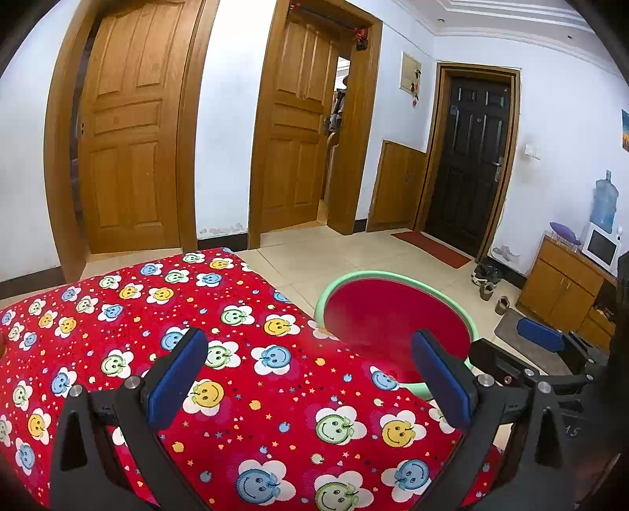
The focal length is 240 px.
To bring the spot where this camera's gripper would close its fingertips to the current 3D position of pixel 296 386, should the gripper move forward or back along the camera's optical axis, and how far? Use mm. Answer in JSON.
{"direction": "forward", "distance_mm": 57}

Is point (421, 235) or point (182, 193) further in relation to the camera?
point (421, 235)

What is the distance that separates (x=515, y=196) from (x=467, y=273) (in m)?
0.869

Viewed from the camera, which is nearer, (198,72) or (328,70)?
(198,72)

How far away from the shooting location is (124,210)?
125.4cm

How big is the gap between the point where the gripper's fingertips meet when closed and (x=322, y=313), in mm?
193

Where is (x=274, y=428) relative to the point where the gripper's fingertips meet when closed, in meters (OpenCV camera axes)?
(-0.027, 0.092, 0.017)

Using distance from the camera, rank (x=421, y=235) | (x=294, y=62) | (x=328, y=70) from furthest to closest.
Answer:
(x=421, y=235) > (x=328, y=70) > (x=294, y=62)

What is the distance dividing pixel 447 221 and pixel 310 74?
2.015m

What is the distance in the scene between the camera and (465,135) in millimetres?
1904

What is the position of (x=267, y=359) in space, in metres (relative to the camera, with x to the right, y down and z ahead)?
(-0.041, 0.093, 0.211)

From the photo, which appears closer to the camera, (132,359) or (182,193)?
(132,359)

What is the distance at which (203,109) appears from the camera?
1.055m

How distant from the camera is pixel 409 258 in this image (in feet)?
6.126

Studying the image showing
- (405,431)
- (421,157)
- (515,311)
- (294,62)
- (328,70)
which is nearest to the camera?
(405,431)

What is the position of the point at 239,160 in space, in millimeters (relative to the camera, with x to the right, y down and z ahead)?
(-438, -606, 1337)

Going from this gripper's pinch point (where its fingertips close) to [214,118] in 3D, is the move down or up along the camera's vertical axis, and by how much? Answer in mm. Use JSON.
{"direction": "up", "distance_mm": 837}

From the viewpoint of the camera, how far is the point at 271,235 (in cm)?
192.5

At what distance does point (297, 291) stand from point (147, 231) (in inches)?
44.26

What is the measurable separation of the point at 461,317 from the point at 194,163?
1.407 meters

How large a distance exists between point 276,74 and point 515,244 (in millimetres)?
2345

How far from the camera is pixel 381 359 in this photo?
484 millimetres

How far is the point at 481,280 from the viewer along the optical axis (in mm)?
1537

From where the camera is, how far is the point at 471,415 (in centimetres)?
5.2

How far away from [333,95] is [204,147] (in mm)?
1380

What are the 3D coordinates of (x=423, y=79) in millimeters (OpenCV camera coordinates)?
(1145, -1851, 1752)

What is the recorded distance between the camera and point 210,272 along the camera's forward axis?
13.08 inches
